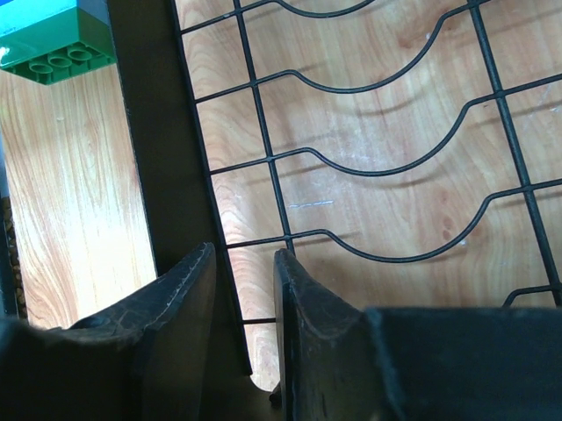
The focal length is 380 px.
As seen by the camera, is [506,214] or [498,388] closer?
[498,388]

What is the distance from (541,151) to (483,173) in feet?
0.072

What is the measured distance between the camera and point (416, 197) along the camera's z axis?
6.74 inches

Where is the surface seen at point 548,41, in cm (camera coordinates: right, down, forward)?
(10.6, -6.7, 15.5)

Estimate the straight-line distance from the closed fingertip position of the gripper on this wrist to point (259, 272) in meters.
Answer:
0.049

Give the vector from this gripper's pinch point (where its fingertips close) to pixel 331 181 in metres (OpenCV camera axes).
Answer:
(0.039, -0.031, 0.034)

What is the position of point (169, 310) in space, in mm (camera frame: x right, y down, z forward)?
(-25, 22, 83)

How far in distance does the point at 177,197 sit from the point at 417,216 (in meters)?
0.105

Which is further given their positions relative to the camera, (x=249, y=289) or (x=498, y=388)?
(x=249, y=289)

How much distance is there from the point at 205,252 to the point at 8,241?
222 millimetres

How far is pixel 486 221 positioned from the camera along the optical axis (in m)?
0.163

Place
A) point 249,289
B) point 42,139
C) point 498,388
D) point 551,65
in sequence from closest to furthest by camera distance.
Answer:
point 498,388, point 551,65, point 249,289, point 42,139

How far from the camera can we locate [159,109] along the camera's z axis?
156 mm

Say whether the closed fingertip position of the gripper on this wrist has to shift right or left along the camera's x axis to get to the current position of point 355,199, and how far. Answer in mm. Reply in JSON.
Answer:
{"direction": "right", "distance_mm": 50}

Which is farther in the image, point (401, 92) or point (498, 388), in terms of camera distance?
point (401, 92)

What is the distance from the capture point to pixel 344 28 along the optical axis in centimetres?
18.0

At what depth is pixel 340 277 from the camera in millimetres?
182

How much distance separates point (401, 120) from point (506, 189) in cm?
5.2

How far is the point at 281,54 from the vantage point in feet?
0.625

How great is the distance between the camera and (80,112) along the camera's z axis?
0.766 ft

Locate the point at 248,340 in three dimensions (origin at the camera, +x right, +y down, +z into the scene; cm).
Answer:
(-1.7, 6.9, 19.8)

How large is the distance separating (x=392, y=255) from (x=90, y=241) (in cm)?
18.1

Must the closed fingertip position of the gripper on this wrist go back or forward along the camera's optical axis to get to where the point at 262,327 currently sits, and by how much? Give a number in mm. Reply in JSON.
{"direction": "forward", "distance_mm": 46}

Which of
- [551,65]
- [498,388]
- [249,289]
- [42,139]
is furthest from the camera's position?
[42,139]

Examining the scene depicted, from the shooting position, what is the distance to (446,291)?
16.8cm

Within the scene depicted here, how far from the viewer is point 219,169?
0.663ft

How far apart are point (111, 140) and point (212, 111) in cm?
7.1
